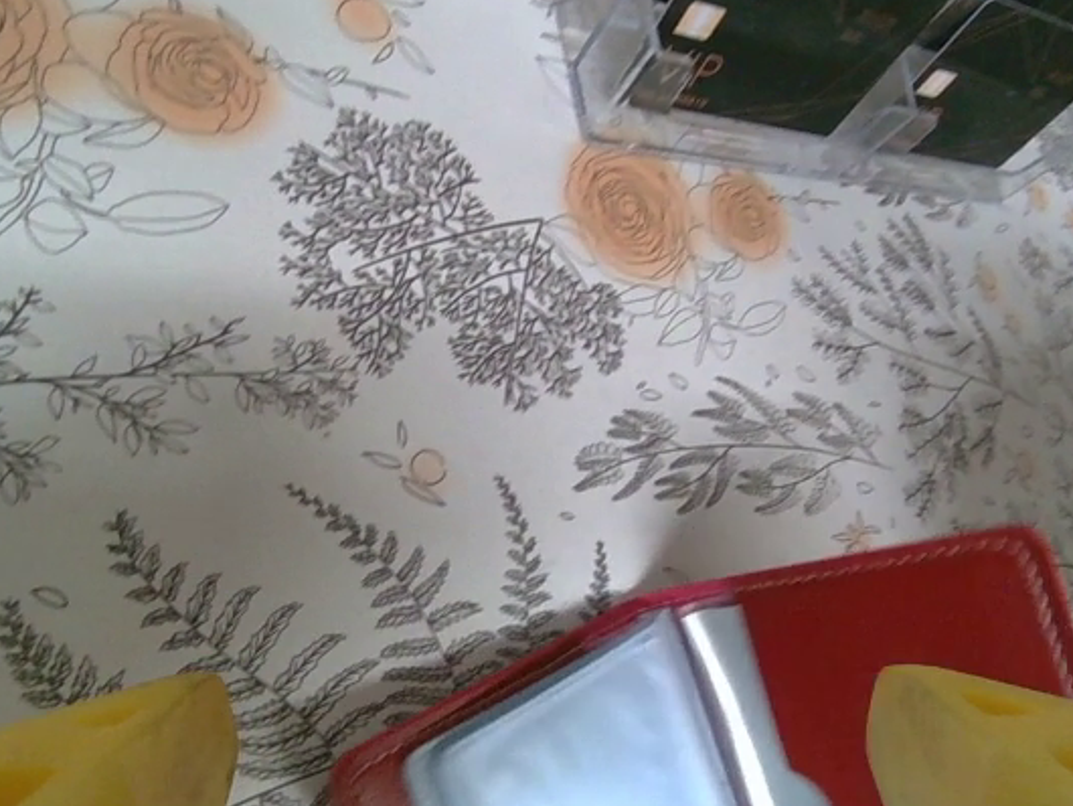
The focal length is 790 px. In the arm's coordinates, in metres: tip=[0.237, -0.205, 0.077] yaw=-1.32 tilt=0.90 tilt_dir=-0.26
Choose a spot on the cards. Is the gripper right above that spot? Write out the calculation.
Cards: pixel (796, 11)
Where the gripper would land: (375, 692)
Error right in the image ≈ 0.086 m
Error up in the image ≈ 0.161 m
Image right, in the arm's axes = (cos(yaw), sin(yaw)) = (cos(-1.32), sin(-1.32)) = (0.248, -0.969)
Image up, in the arm's axes = (-sin(yaw), cos(yaw)) = (0.969, 0.248)
Move = error right × image right + error up × image up = 0.086 × (0.248, -0.969) + 0.161 × (0.969, 0.248) = (0.177, -0.043) m
New position = tip + move = (0.237, -0.205) + (0.177, -0.043) = (0.414, -0.248) m
Length of the move = √(0.177² + (-0.043)²) = 0.182 m
Lined up (within 0.02 m)? 0.182 ≥ 0.02, so no
